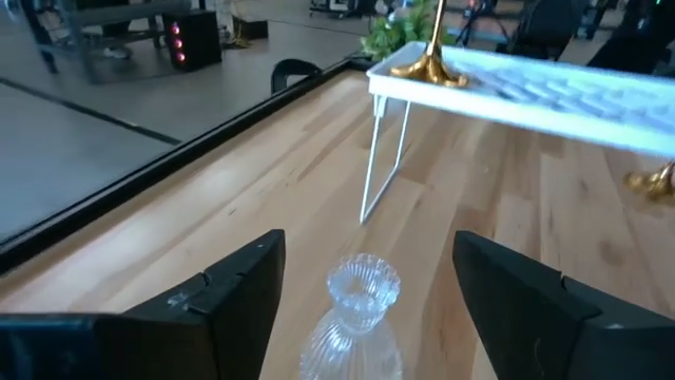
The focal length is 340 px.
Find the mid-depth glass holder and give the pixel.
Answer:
[359, 306]

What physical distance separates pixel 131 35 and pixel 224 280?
4.305 m

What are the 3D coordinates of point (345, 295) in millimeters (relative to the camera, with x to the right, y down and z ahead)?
(3, 57, 190)

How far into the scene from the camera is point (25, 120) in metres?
2.464

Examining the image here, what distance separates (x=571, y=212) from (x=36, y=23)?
441.6 centimetres

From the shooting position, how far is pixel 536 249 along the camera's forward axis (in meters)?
0.337

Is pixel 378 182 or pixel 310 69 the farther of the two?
pixel 310 69

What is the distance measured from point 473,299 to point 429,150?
0.424 m

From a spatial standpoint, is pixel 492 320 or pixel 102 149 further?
pixel 102 149

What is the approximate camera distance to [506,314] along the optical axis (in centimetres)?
7.9

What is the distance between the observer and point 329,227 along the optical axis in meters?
0.357

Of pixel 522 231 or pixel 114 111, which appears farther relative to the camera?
pixel 114 111

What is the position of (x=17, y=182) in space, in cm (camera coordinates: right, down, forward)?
(-179.6, -6.1, 188.3)

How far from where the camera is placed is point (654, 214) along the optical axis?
1.280 feet

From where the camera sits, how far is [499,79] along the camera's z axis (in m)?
0.315

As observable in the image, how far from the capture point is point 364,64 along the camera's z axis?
781 millimetres

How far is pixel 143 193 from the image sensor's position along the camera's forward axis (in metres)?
0.394

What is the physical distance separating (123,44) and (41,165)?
2.027 metres
